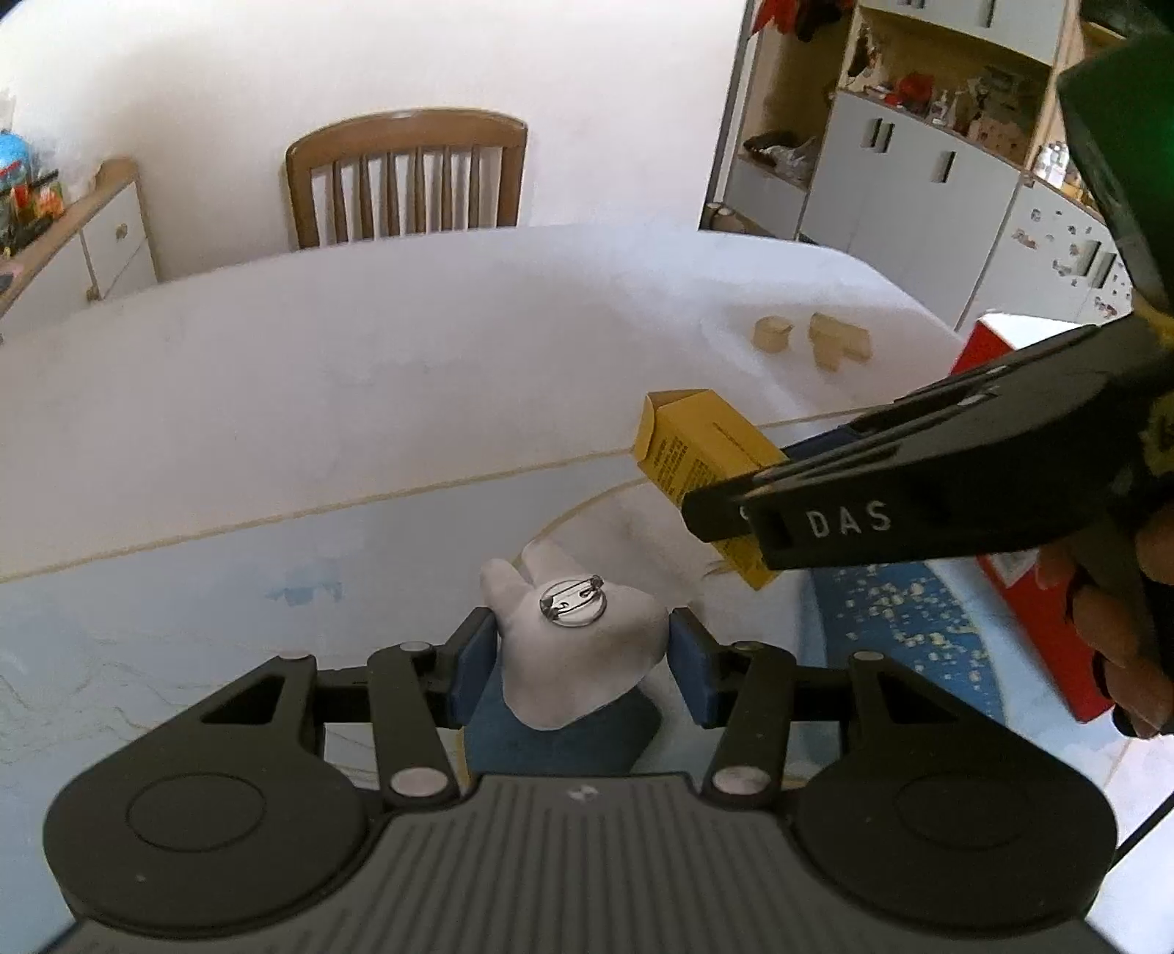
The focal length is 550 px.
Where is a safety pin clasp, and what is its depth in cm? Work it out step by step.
Pixel: (573, 604)
Edges: (540, 609), (606, 598)
Size in the image = sqrt((606 - 540)**2 + (609 - 598)**2) = 67 px
Physical size ~ 1.7 cm
Distance = focal length * physical size / size in the image = 550 * 1.7 / 67 = 14.0 cm
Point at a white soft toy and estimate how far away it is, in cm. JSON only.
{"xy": [580, 661], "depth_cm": 13.5}
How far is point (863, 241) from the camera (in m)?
2.026
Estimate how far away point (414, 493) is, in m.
0.246
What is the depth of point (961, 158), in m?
1.424
